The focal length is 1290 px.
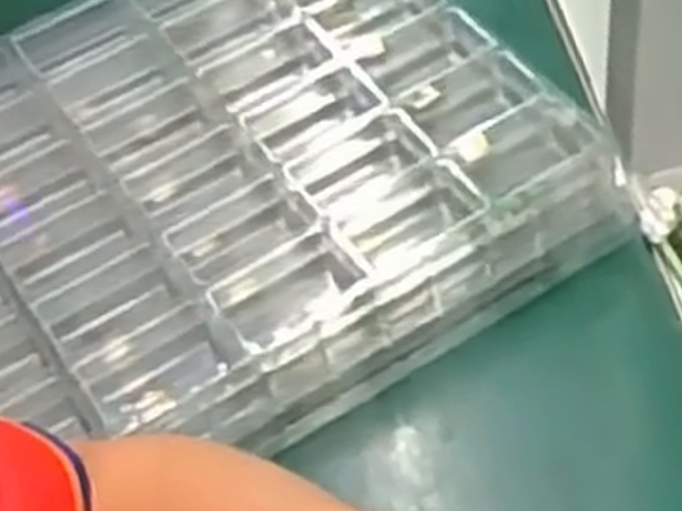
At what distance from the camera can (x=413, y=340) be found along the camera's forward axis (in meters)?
0.517

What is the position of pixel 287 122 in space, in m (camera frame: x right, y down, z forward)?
(-0.023, -0.059, 0.590)

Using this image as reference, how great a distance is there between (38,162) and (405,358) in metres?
0.185

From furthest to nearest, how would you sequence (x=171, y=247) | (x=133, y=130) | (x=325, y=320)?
(x=133, y=130) → (x=171, y=247) → (x=325, y=320)

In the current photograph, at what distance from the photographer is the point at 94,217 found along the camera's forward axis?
555 millimetres

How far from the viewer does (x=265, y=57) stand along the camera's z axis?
0.612m

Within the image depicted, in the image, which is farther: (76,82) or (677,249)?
(76,82)

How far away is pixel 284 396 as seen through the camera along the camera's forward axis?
49.9 cm

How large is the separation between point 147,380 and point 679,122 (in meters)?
0.252

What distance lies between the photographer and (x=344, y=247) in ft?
1.700

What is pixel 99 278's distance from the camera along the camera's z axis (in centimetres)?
53.2

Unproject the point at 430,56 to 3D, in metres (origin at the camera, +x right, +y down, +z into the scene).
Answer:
(0.041, -0.091, 0.598)

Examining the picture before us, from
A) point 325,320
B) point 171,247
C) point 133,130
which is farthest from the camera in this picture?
point 133,130

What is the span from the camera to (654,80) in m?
0.547

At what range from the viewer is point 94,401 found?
1.623 ft

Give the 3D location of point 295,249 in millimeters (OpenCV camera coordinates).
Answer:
(-18, -2, 521)

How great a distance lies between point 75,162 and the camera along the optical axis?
57.5 centimetres

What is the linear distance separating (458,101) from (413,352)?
0.410ft

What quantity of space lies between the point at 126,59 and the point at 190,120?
0.153ft

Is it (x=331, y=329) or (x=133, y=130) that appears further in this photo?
(x=133, y=130)

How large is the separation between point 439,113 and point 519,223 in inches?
3.11

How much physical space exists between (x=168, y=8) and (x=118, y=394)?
0.216 m

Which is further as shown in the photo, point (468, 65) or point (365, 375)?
point (468, 65)
